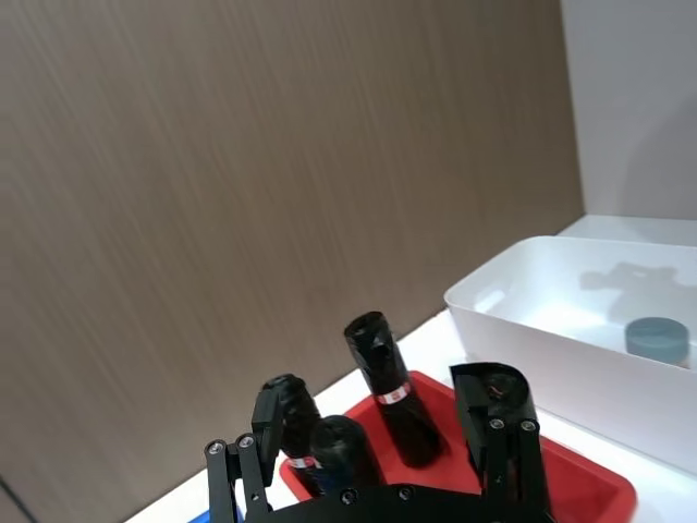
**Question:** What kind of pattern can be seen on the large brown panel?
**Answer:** It has fine, streaky lines like wood grain.

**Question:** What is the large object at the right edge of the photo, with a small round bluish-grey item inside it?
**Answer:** A white open-topped bin

**Question:** What's the distance from my viewpoint to the spot at (574, 52) in inches?
**Answer:** 30.1 inches.

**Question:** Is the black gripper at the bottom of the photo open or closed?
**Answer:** Open

**Question:** How far off is the white box at pixel (523, 314) from whoever took this picture in inches?
**Answer:** 23.3 inches.

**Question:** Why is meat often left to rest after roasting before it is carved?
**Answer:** Resting helps the meat hold on to its juices when it is cut.

